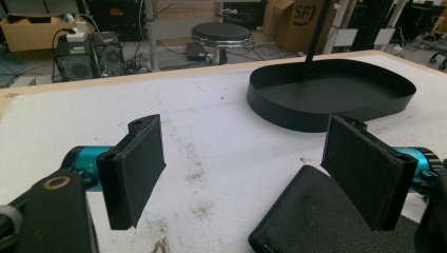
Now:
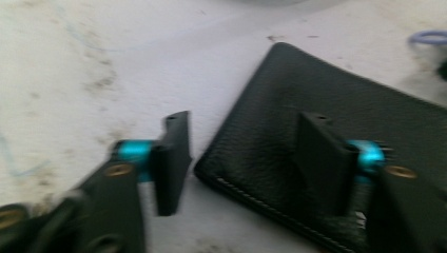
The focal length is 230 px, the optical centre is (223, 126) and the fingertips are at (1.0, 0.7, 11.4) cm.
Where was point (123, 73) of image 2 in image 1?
[208, 171]
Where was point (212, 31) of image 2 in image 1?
[263, 150]
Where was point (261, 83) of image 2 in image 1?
[294, 191]
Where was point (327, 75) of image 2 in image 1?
[338, 191]
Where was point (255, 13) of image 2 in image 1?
[292, 141]
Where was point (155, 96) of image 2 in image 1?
[226, 189]
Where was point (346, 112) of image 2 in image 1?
[353, 220]
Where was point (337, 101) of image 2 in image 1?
[347, 212]
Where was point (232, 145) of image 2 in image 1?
[274, 226]
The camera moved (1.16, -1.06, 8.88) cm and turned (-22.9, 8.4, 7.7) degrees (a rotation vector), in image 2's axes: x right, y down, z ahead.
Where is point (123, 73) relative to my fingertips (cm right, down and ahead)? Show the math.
In image 1: (208, 171)
Lens distortion: small
Without the rotation = (208, 171) rotated by (22.9, -8.4, -7.7) degrees = (173, 82)
Disparity in x = 173 - 123 = 50 px
Pixels from centre = 173 - 223 = -50 px
Depth = (focal length · move right - pixels from centre · move ahead) / disparity = (230 · 1.16 - (-50) · 8.88) / 50 = (266.8 - (-444)) / 50 = 710.8 / 50 = 14.2 cm
Right of the camera = (x - centre x) · depth / focal length = (123 - 223) · 14.2 / 230 = -6.2 cm
Down from the camera = (y - centre y) · depth / focal length = (73 - 126) · 14.2 / 230 = -3.3 cm
From the fingertips = (right, down, depth) - fingertips = (-6.2, -3.3, 14.2) - (1.0, 0.7, 11.4) = (-7.2, -4.0, 2.8) cm
Is that point where the fingertips would close? no
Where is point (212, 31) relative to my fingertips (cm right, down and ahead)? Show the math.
In image 1: (263, 150)
Lens distortion: small, but the parallax is too slight for a reliable depth
Depth by eye ≈ 17.0 cm
Right of the camera = (x - centre x) · depth / focal length = (212 - 223) · 17.0 / 230 = -0.8 cm
Down from the camera = (y - centre y) · depth / focal length = (31 - 126) · 17.0 / 230 = -7.0 cm
From the fingertips = (right, down, depth) - fingertips = (-0.8, -7.0, 17.0) - (1.0, 0.7, 11.4) = (-1.8, -7.7, 5.6) cm
Is that point where the fingertips would close? no
